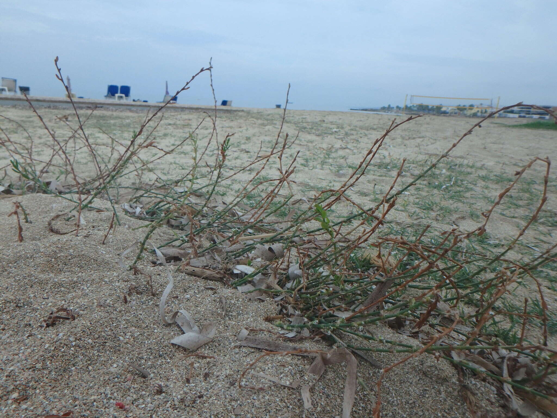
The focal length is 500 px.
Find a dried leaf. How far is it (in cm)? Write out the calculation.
Pixel: (269, 345)
Edges: (237, 338), (315, 354)
Apparent size = √((315 - 237)² + (354 - 338)²) = 80 px
Physical size ≈ 6.0 cm
Depth = focal length · physical size / apparent size = 500 · 6.0 / 80 = 37.5 cm
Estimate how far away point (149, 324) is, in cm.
38.8
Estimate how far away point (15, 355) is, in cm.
33.8
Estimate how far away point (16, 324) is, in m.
0.366
